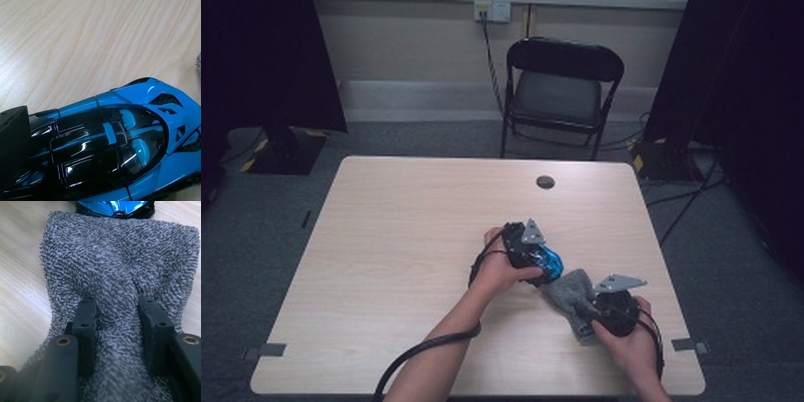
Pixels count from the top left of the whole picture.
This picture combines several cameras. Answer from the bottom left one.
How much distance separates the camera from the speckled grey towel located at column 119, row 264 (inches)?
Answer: 3.9 inches
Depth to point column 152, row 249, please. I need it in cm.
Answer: 10.4 centimeters
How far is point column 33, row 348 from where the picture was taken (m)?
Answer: 0.110 meters
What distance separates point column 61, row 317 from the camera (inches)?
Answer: 3.8 inches
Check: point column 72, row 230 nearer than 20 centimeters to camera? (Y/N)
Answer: Y
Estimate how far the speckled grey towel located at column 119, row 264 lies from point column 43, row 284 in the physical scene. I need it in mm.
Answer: 59 millimeters
